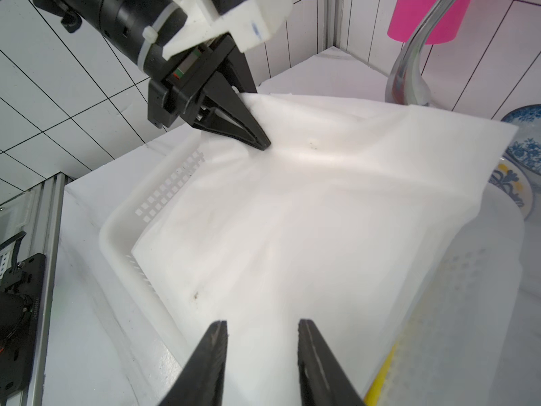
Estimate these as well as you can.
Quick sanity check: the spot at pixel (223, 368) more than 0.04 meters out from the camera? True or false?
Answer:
true
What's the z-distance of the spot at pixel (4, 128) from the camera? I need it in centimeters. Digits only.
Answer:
41.9
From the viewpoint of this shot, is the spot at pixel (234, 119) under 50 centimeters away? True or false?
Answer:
true
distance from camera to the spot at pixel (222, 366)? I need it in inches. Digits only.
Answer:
3.3
